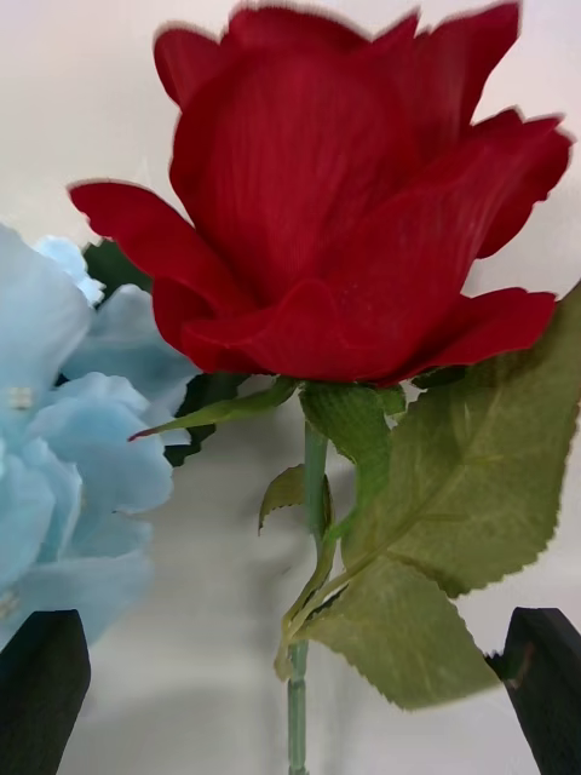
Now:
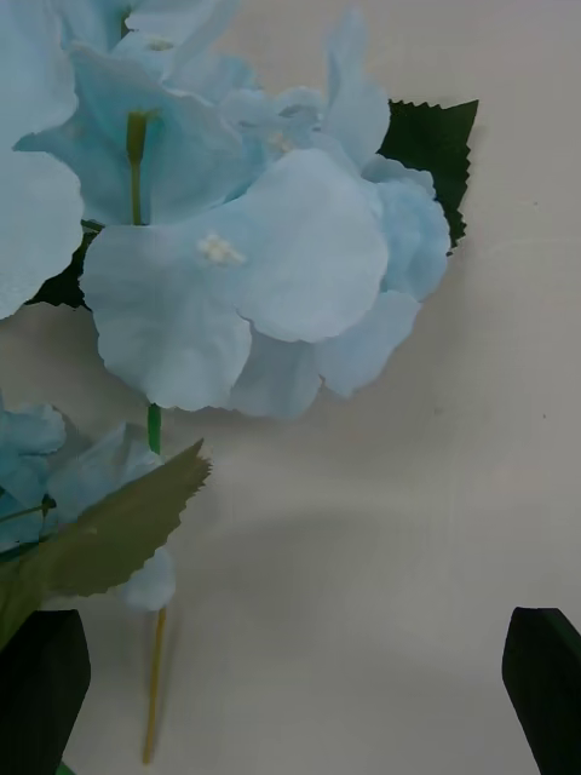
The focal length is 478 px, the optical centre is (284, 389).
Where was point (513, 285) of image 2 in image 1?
hidden
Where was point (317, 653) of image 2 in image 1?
out of view
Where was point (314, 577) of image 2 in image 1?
[201, 759]
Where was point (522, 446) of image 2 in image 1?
hidden
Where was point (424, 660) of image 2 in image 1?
out of view
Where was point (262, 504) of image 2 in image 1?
[131, 684]
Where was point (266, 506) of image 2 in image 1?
[136, 686]
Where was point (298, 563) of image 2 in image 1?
[182, 745]
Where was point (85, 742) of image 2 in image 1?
out of view
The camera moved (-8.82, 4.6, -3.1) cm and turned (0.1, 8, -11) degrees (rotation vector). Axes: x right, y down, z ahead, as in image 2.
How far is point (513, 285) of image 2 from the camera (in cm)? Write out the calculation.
Match in image 1: hidden, so can't triangulate
Estimated depth ≈ 17.0 cm
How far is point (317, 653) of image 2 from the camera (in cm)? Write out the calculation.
Match in image 1: out of view, so can't triangulate
Estimated depth ≈ 19.3 cm
